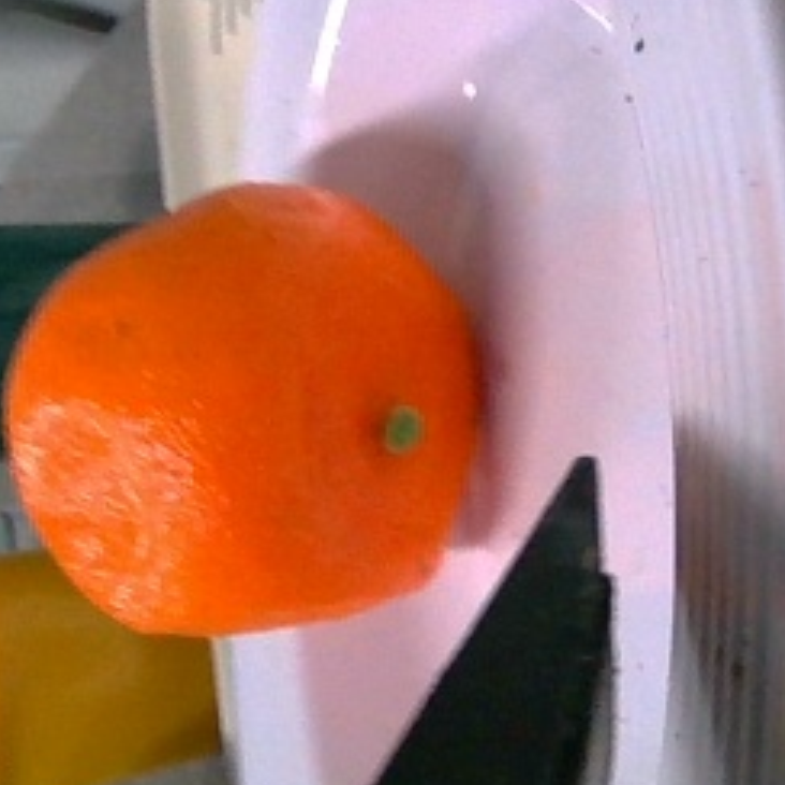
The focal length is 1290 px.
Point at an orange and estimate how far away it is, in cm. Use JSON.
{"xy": [242, 394], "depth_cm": 16.7}
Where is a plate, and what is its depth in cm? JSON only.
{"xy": [529, 24], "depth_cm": 19.3}
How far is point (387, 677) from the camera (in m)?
0.217
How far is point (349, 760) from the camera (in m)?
0.216
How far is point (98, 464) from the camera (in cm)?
17.1
